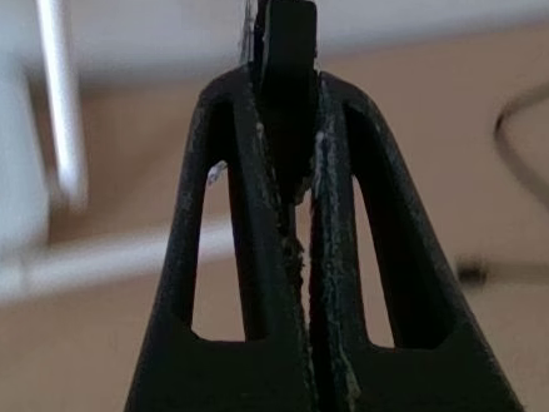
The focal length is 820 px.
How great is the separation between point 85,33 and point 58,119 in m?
0.073

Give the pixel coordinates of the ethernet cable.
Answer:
(283, 28)

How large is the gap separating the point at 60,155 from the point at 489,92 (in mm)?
320

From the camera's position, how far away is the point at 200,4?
20.18 inches

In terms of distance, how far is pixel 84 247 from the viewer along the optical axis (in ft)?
1.584

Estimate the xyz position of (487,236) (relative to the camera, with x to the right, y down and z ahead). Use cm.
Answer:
(13.2, 1.8, 53.4)

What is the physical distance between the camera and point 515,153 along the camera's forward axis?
1.899ft

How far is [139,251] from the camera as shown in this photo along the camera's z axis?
47.2 cm

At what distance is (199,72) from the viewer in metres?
0.565

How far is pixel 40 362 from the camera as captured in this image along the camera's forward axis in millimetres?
440

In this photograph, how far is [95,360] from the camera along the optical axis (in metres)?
0.446

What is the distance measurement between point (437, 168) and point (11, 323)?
11.48 inches

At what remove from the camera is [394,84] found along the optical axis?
1.970 ft

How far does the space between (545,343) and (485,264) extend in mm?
57

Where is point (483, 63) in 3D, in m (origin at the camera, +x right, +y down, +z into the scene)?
(0.156, -0.110, 0.626)
